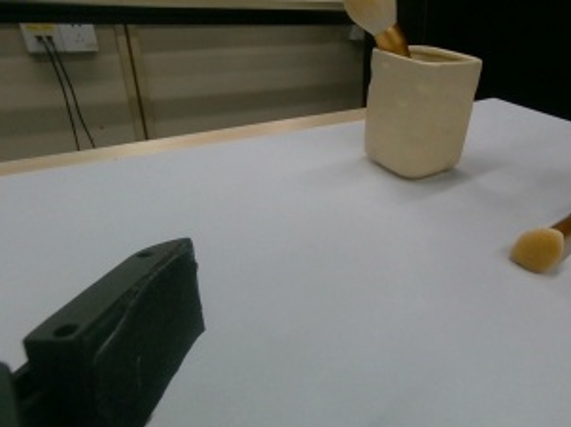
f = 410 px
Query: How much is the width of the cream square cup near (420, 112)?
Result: 0.099 m
